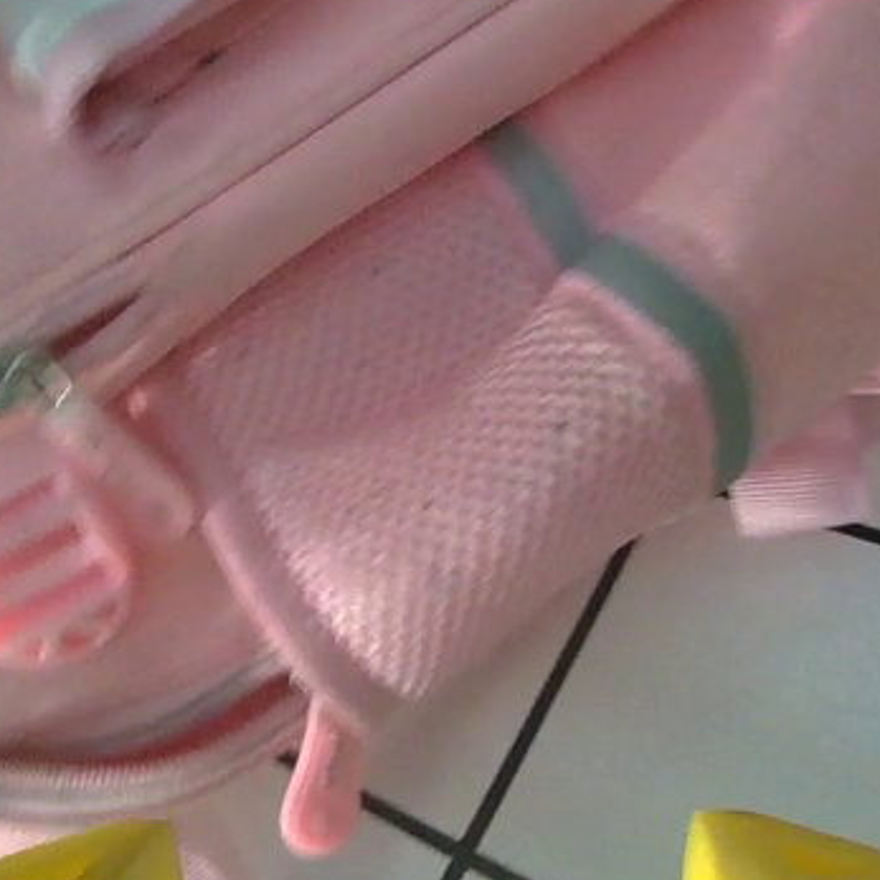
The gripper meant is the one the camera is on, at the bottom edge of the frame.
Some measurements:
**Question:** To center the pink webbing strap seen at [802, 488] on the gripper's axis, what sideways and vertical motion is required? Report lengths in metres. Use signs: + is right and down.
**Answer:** 0.081, 0.021

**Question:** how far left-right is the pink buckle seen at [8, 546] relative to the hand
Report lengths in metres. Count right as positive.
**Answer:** -0.071

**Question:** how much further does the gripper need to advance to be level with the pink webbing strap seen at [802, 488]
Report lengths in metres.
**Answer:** 0.125

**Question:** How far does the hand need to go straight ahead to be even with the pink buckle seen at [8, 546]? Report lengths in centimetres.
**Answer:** 8.2

